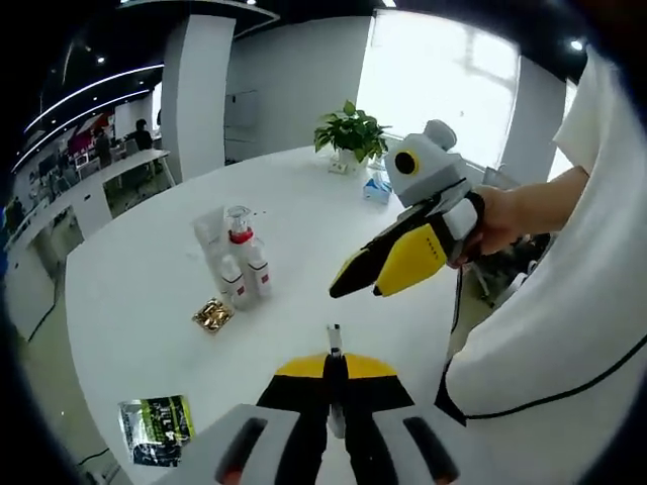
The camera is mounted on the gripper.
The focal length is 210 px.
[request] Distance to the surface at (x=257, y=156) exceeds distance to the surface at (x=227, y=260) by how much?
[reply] 100.9 in.
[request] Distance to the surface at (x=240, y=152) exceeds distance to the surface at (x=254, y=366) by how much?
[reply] 104.4 in.
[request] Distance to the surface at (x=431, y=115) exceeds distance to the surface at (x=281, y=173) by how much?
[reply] 30.0 in.
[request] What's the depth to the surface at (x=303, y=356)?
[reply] Somewhere near 12.2 in.
